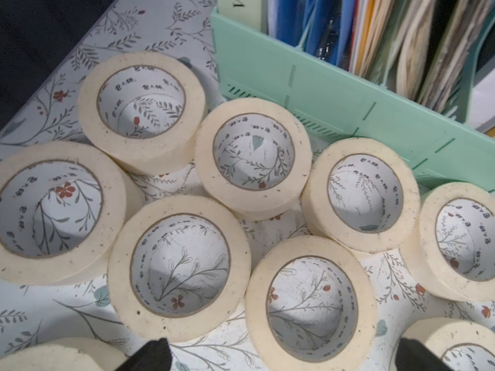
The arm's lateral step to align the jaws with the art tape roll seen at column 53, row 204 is 22.0 centimetres to the left.
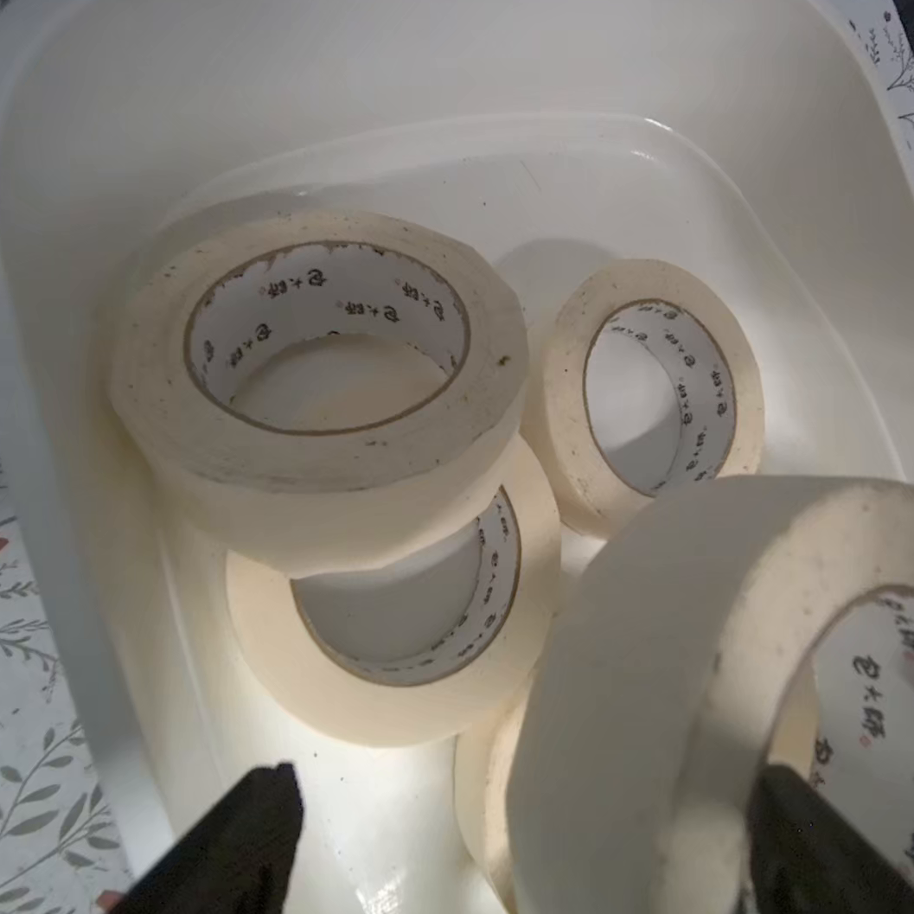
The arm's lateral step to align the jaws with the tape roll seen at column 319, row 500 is 4.9 centimetres to the left.
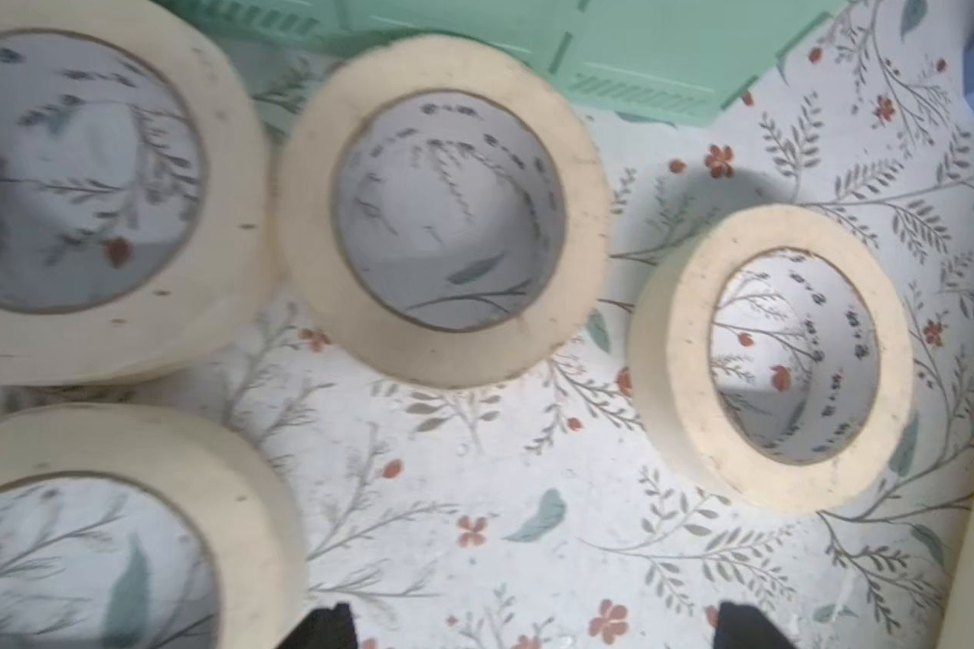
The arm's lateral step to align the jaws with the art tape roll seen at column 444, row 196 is 3.4 centimetres to the left.
